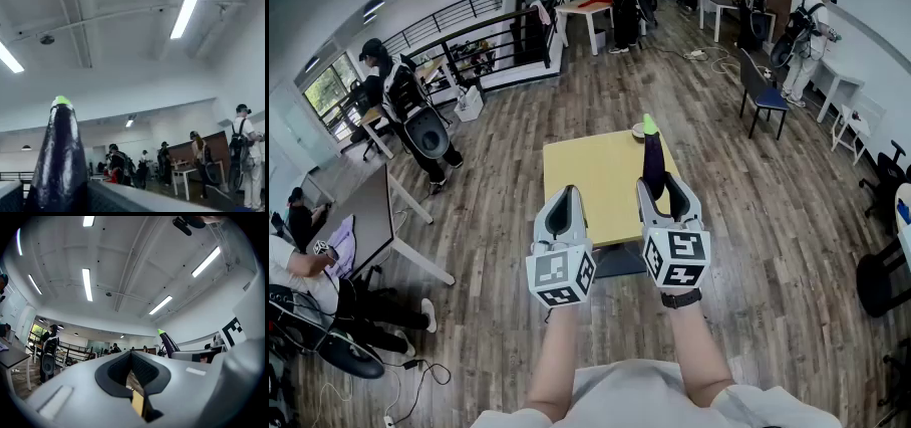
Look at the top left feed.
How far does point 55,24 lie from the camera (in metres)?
2.436

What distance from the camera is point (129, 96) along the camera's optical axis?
3699 millimetres

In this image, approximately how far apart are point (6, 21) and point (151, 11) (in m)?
2.737

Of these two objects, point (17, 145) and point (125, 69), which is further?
point (17, 145)

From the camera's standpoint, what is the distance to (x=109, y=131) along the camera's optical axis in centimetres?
674.3

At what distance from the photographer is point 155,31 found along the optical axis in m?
3.479

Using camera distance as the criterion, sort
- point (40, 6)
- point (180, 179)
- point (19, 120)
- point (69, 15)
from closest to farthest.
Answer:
point (40, 6) < point (69, 15) < point (19, 120) < point (180, 179)

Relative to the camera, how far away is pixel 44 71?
3.547m

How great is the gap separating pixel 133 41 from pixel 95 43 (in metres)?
0.985

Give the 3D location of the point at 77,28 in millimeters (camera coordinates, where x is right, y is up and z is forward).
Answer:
(-926, 1492, 2643)

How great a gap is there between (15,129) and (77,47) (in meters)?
2.448

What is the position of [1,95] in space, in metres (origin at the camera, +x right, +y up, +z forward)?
(-3.407, 0.306, 3.096)

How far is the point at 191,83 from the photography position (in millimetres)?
4070

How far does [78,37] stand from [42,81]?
1551 millimetres

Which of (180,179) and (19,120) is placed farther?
(180,179)

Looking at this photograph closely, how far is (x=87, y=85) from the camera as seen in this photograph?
3.621 metres

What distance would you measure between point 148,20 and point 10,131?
400.6cm

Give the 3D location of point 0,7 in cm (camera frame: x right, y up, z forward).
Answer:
(-195.1, 170.5, 162.4)

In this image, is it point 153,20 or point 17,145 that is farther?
point 17,145

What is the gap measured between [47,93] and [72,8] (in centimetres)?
209.5

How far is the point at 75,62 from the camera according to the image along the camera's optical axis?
3.708m

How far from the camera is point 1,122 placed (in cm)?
286.8

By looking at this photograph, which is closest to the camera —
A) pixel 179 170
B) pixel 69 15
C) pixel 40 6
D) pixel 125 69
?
pixel 40 6
